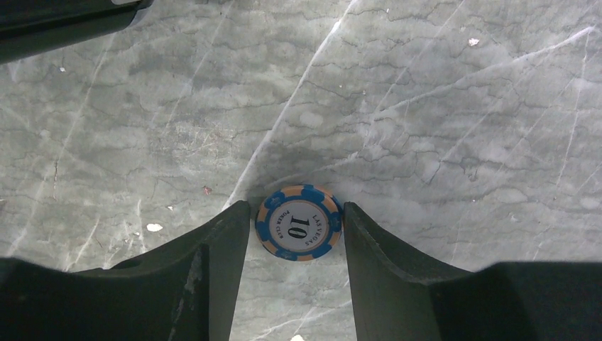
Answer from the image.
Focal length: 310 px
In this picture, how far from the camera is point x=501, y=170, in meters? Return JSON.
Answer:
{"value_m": 0.14}
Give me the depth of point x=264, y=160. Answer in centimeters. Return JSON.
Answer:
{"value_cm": 14}
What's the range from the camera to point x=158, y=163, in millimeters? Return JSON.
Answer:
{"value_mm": 146}
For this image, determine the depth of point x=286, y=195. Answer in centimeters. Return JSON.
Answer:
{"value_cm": 14}
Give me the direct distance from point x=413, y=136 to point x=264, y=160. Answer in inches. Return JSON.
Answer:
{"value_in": 3}
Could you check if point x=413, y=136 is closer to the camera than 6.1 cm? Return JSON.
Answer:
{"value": false}
